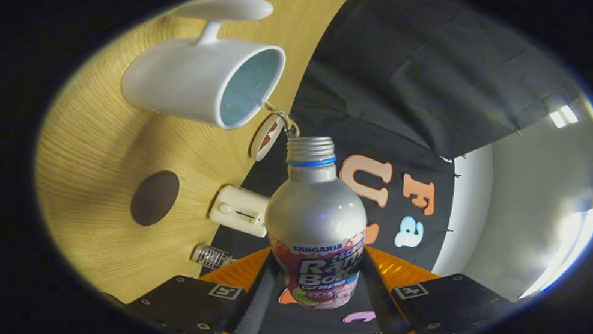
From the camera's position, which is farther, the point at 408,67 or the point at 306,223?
the point at 408,67

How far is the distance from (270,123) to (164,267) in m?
0.554

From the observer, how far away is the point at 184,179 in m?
0.314

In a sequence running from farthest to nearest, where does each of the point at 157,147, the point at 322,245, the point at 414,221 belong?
the point at 414,221, the point at 157,147, the point at 322,245

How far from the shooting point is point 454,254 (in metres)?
1.180

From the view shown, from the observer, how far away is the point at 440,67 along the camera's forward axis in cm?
56.6

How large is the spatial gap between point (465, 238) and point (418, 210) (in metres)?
1.043

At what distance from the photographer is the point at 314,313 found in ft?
2.236

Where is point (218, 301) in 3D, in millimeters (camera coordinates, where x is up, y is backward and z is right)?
(-66, -61, -37)

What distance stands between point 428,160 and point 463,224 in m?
0.924

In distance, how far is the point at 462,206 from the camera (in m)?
1.263

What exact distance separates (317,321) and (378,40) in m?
1.486

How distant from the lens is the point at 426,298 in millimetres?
53

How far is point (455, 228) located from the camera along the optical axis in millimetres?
1218

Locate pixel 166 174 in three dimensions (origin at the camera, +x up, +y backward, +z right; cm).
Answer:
(-0.8, -24.4, -19.4)

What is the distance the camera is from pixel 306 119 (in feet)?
3.432

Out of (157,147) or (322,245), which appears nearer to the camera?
(322,245)
